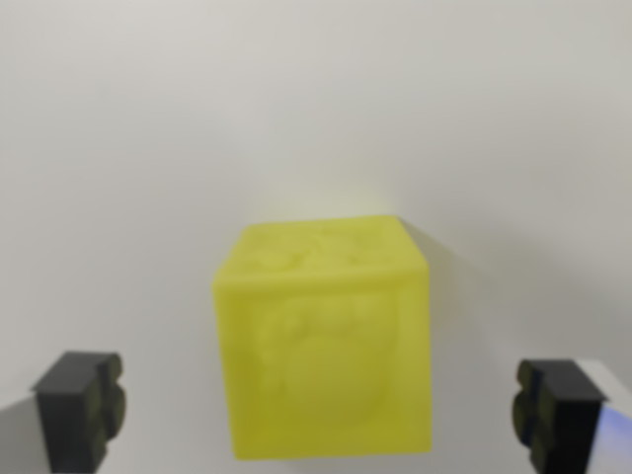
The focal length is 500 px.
1. Compute the depth of the spot at (317, 460) in camera coordinates. Reply in plain English.
Looks like 18.6 cm.
2. Does the spot at (138, 62) or the spot at (212, 387) sit farther from the camera? Reply in plain English.
Looks like the spot at (212, 387).
3. depth from camera for the spot at (331, 291)
Reply in plain English.
Roughly 12.2 cm from the viewpoint.
4. Give me the depth of the spot at (2, 364). Reply in plain English.
Roughly 18.2 cm from the viewpoint.
5. I'd like the distance from the camera to the spot at (544, 342). Reply in plain English.
Roughly 17.6 cm.
6. What is the distance between the camera and the spot at (135, 260)? Reply in plain English.
Maybe 17.2 cm.
7. Straight-line distance, the spot at (138, 62) to the spot at (317, 460)? Reply in plain English.
My estimate is 15.0 cm.
